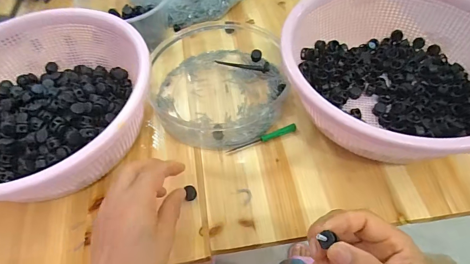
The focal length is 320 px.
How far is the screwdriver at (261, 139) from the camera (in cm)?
42.5
